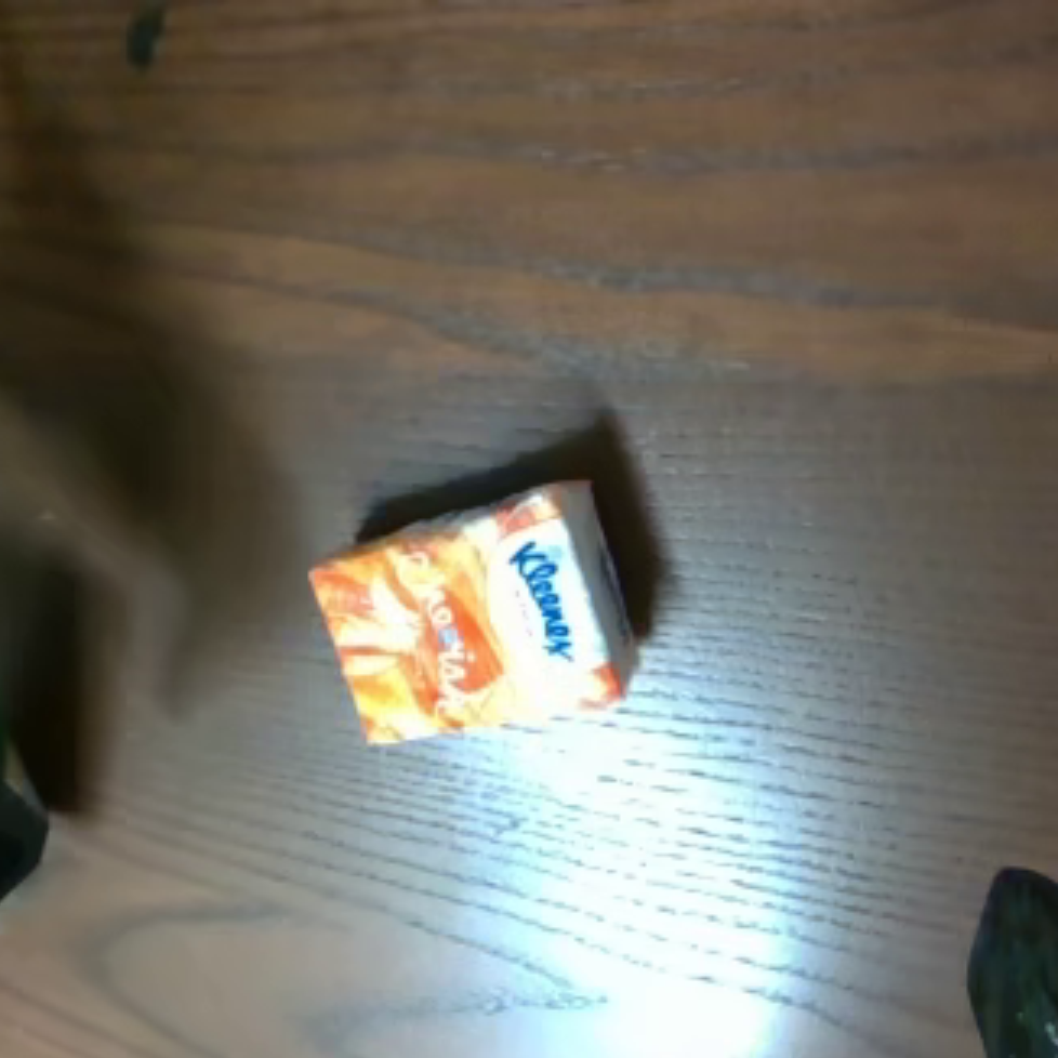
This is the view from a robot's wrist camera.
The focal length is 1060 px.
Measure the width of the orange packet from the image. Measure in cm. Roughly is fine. 5
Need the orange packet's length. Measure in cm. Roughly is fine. 7
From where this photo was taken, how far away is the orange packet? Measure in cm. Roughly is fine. 25
